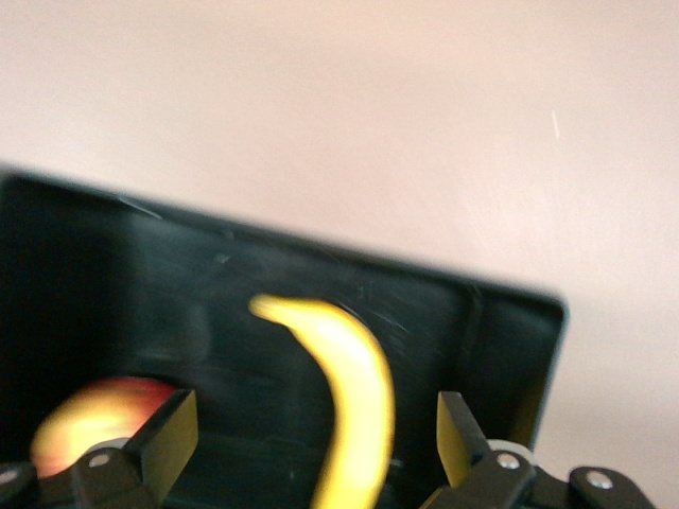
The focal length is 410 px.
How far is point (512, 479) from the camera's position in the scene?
9.8 centimetres

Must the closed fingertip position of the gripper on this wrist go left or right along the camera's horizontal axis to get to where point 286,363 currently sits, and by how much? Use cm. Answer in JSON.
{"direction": "left", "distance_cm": 3.4}

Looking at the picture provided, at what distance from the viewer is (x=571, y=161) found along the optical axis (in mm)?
323

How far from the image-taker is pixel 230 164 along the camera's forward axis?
0.312m

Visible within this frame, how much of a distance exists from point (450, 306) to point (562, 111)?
0.177 metres

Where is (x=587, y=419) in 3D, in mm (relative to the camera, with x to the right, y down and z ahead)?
(202, 133, 337)

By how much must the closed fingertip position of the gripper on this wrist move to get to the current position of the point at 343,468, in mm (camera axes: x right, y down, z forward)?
(11, 90, 133)

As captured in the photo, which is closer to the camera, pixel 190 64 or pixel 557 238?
pixel 190 64

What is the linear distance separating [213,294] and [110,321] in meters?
0.082

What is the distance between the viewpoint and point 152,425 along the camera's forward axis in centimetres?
12.2

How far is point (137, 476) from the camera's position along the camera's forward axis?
95mm

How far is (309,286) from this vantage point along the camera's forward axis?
0.319m

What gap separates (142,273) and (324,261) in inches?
5.48

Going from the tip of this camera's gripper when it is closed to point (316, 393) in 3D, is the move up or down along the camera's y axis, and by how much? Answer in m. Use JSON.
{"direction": "down", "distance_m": 0.045}

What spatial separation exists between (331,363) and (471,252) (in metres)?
0.139

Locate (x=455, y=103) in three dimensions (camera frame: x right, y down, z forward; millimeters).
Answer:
(87, -120, 316)

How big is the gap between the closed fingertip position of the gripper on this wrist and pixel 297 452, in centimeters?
19.0

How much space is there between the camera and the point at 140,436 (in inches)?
4.61

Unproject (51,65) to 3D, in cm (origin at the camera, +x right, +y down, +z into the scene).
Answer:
(-21.6, -14.4, 30.2)

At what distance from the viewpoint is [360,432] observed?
11.72 inches

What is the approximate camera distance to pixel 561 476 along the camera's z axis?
0.338 metres

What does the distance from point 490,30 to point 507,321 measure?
22.3 cm

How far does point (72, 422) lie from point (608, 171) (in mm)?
427
